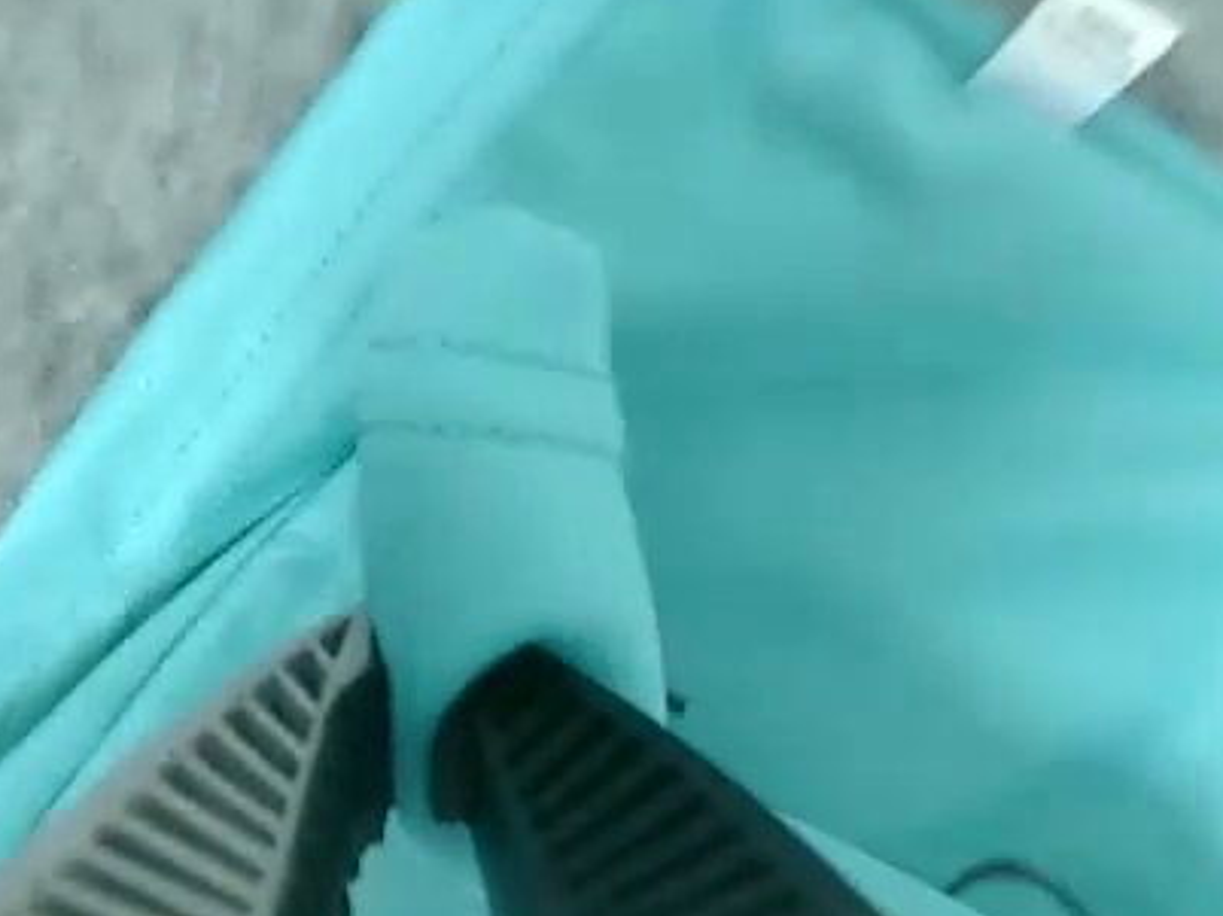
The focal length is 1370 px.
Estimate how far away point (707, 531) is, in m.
0.15
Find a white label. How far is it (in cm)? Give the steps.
Pixel: (1075, 28)
Edges: (1029, 10), (1124, 91)
Apparent size = √((1124 - 1029)² + (91 - 10)²) = 125 px
Actual size ≈ 1.4 cm
Depth = focal length × actual size / apparent size = 1370 × 1.4 / 125 = 15.3 cm
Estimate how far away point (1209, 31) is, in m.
0.15
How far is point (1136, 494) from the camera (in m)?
0.15
